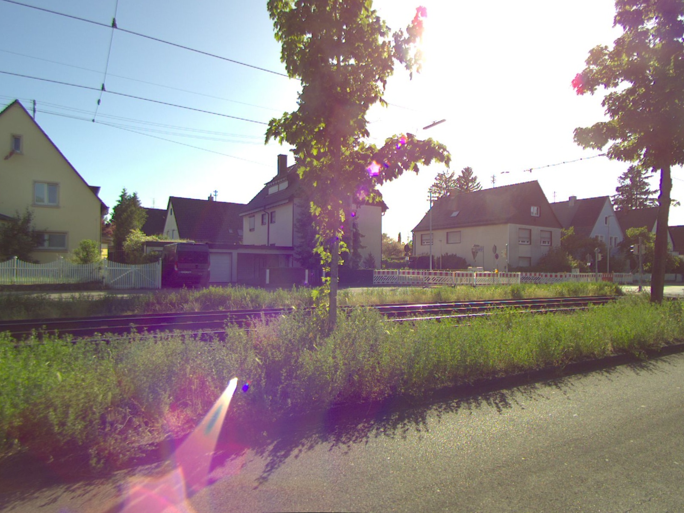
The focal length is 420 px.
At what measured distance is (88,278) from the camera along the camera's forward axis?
20.4 metres

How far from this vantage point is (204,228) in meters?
52.5

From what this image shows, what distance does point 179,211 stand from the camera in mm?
52199

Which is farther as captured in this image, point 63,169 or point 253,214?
point 253,214

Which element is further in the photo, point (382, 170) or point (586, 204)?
point (586, 204)

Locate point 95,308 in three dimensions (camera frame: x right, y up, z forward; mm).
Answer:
(-6628, -1354, 10979)

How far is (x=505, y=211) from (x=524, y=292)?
99.5 feet

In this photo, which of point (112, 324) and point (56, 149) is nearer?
point (112, 324)

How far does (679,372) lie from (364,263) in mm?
29636

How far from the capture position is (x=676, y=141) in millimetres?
11394

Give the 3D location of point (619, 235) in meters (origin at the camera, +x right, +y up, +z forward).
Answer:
(36.59, 2.64, 57.71)

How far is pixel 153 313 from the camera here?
11314 millimetres

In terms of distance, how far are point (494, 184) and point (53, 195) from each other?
1902 inches

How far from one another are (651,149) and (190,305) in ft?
41.8

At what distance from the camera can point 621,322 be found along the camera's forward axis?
7944mm

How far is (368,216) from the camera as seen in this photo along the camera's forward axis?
37.6 metres

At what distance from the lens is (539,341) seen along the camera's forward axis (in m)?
6.49

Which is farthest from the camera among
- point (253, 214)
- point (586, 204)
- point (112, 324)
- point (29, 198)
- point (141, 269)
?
point (586, 204)

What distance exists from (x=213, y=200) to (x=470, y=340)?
181 feet

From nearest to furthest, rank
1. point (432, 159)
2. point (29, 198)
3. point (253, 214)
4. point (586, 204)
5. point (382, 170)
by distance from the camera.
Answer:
point (382, 170) < point (432, 159) < point (29, 198) < point (253, 214) < point (586, 204)

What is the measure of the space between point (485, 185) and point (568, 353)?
174 feet

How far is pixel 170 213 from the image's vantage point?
5273 cm

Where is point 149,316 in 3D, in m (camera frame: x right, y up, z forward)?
(-5.24, -1.58, 11.18)
